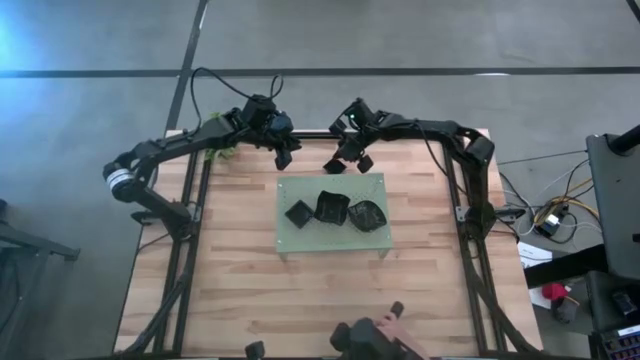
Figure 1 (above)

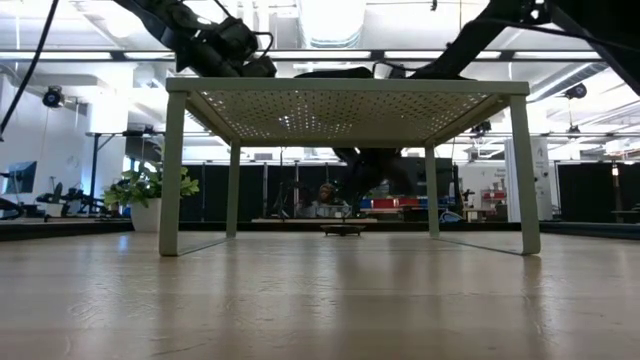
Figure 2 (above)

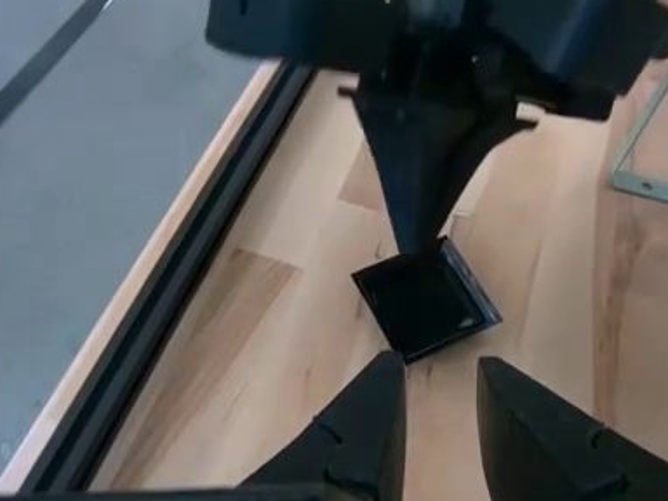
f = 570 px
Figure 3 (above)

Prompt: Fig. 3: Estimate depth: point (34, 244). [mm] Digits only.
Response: 1316

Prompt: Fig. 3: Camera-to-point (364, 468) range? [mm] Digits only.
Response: 62

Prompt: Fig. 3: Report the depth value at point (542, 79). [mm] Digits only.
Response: 242

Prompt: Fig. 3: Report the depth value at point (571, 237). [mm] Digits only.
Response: 339

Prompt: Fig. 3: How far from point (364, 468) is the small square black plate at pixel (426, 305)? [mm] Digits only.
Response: 248

